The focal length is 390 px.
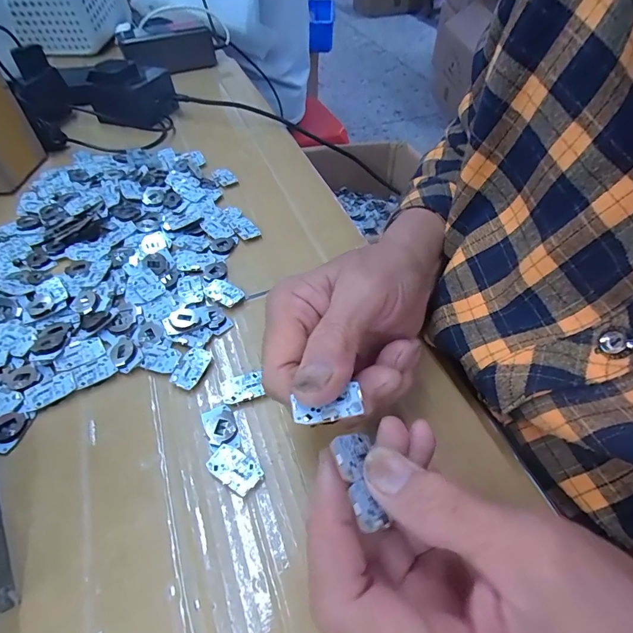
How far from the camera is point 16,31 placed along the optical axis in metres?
0.618

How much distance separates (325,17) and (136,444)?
237.2 centimetres

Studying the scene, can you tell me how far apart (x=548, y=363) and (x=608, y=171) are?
0.090 metres

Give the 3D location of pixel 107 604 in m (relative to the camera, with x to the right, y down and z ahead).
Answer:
(-0.096, 0.133, 0.178)

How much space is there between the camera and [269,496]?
208 millimetres

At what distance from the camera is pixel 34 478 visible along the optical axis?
21.7 centimetres

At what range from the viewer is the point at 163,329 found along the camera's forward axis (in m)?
0.273

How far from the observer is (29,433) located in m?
0.233

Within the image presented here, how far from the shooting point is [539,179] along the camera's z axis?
211 millimetres

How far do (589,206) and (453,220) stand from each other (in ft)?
0.285

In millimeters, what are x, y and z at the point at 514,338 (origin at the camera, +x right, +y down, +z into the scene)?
(103, 12, 202)

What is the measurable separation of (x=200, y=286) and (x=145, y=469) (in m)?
0.137

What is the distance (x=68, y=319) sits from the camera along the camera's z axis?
28.0cm

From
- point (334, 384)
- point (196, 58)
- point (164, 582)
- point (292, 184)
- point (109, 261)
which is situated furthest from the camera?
point (196, 58)

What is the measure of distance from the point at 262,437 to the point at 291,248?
17.3 centimetres

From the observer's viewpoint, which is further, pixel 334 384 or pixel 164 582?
pixel 164 582

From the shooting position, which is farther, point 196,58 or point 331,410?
point 196,58

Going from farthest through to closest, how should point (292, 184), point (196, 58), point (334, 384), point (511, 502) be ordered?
1. point (196, 58)
2. point (292, 184)
3. point (511, 502)
4. point (334, 384)

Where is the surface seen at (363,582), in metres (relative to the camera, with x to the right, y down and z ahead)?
(0.015, 0.083, 0.119)

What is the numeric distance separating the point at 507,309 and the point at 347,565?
0.529 ft

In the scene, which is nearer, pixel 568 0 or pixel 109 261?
pixel 568 0

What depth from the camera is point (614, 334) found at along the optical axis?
17.6cm

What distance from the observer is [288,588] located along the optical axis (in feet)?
0.591
